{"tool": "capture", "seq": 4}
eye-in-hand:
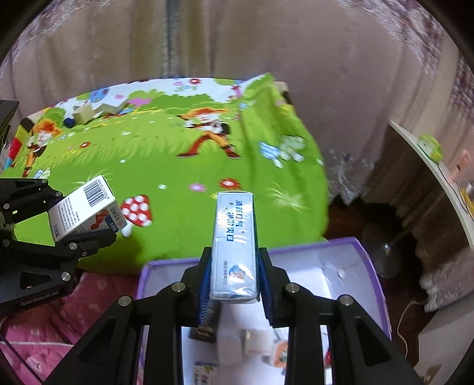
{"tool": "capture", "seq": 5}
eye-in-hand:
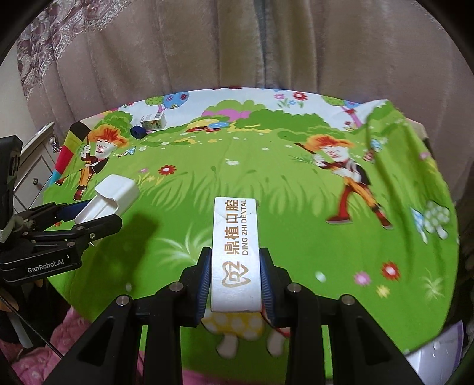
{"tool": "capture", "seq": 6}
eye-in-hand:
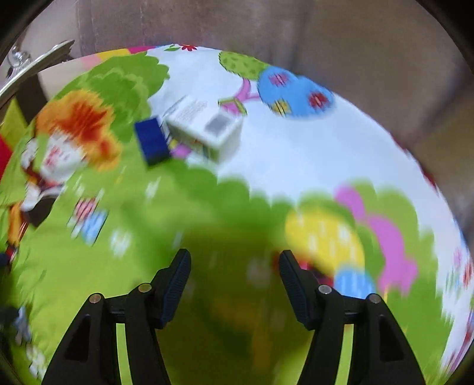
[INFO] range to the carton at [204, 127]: 0.148 m
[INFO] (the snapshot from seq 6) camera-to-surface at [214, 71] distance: 0.200 m
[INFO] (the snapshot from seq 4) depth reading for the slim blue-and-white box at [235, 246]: 0.100 m
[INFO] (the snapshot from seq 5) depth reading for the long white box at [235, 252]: 0.110 m
